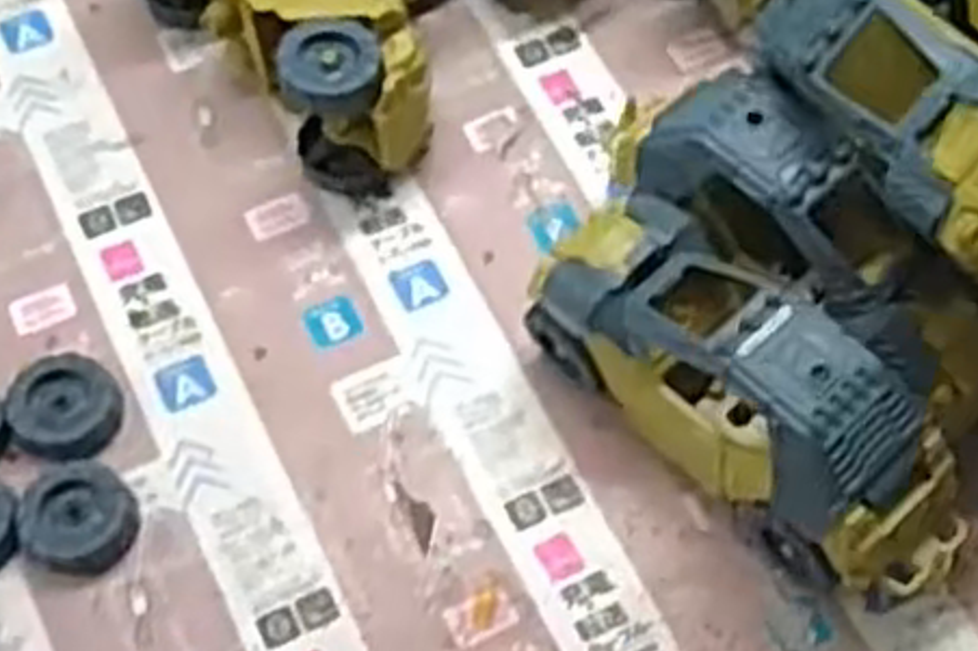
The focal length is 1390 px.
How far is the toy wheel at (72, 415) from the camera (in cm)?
50.7
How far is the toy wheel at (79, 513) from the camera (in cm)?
48.9
